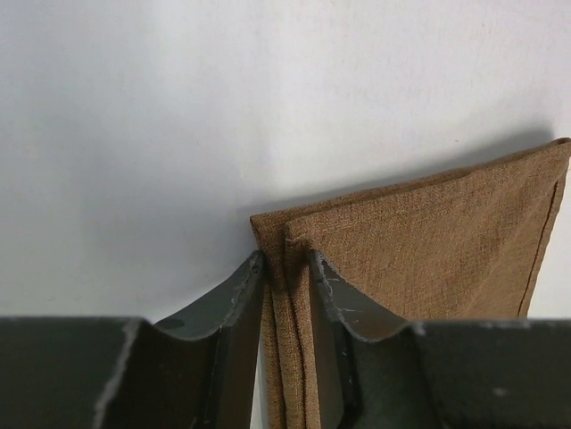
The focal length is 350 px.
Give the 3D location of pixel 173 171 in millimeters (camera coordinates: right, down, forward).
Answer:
(-39, -15, 121)

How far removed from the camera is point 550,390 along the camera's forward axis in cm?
3.0

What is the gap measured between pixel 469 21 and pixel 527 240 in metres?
0.15

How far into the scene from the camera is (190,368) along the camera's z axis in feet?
0.16

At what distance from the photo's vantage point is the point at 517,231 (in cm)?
21.9

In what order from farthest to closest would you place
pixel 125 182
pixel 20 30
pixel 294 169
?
pixel 294 169, pixel 125 182, pixel 20 30

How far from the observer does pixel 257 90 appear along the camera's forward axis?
127 mm

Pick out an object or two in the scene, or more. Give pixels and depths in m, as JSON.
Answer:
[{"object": "napkin", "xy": [428, 241], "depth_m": 0.186}]

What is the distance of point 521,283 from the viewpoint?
25.4 cm

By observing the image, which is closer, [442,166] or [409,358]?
[409,358]

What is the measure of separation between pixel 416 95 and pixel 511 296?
0.18 meters

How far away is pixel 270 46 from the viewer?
12.5 centimetres

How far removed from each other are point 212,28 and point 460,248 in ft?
0.57

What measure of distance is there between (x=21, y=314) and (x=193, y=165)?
2.86 inches

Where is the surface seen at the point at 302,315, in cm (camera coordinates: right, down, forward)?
(0.7, 4.5, 15.4)

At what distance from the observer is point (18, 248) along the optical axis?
10.5cm

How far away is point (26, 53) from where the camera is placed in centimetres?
9.4

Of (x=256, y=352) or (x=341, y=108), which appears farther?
(x=341, y=108)
